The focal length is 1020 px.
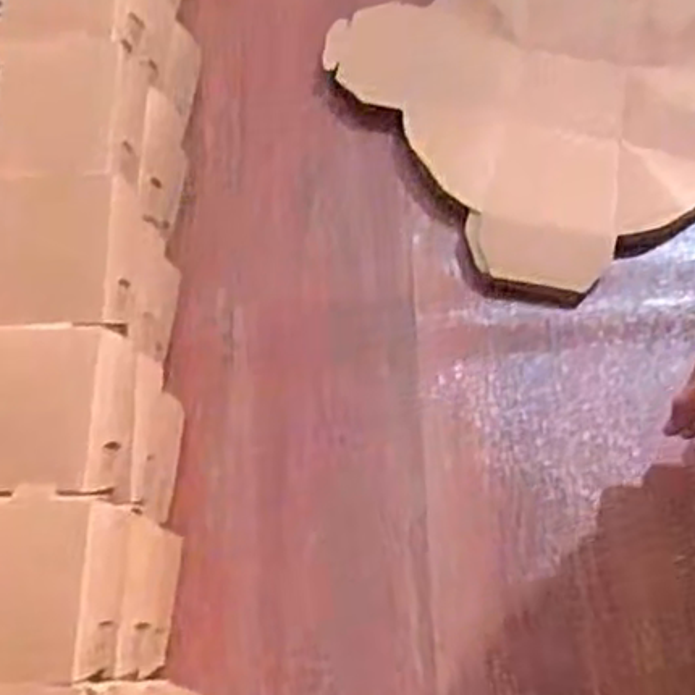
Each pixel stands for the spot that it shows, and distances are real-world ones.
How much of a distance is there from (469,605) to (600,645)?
0.287 ft

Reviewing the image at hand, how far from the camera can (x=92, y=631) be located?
1.748 ft

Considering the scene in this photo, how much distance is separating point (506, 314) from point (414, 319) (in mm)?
67

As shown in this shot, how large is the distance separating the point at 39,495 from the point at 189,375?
20.4 centimetres

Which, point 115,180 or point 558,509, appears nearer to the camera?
point 115,180

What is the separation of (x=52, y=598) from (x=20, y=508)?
1.98 inches

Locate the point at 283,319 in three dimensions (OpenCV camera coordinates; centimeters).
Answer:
(-4.7, -2.1, 75.5)

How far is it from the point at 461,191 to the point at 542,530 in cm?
24.4

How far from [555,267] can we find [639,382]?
0.10 metres

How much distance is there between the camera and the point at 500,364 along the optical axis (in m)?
0.71

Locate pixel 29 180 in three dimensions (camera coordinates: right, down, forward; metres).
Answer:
(-0.187, -0.099, 0.606)

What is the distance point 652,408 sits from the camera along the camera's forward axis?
696 mm

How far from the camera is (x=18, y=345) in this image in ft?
1.88

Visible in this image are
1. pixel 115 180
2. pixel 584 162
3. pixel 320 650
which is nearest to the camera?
pixel 115 180

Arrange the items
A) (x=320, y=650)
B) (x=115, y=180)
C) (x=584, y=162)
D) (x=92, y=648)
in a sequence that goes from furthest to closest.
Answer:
(x=584, y=162) > (x=320, y=650) > (x=115, y=180) > (x=92, y=648)

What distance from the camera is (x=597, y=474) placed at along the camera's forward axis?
695 millimetres

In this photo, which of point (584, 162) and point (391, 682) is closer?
point (391, 682)

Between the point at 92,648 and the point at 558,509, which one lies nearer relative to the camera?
the point at 92,648

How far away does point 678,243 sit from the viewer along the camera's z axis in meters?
0.72

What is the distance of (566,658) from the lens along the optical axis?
664 millimetres

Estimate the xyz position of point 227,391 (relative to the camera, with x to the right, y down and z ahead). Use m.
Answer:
(-0.085, 0.031, 0.730)

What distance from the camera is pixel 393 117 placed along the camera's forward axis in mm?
741

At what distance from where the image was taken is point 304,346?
0.75 meters
